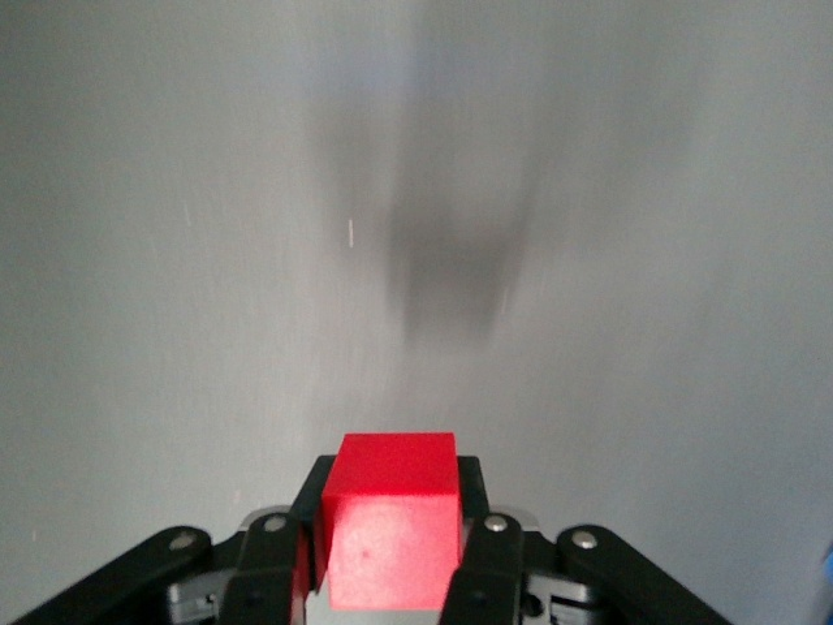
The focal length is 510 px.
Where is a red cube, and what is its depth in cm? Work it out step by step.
Location: (391, 533)
Endpoints: (322, 522), (462, 522)
Apparent size = 462 − 322 = 140 px
Physical size ≈ 3.6 cm
Distance = focal length × physical size ÷ apparent size = 510 × 3.6 ÷ 140 = 13.1 cm
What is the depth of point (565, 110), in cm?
18.6
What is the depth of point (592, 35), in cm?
17.7
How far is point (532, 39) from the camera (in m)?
0.18
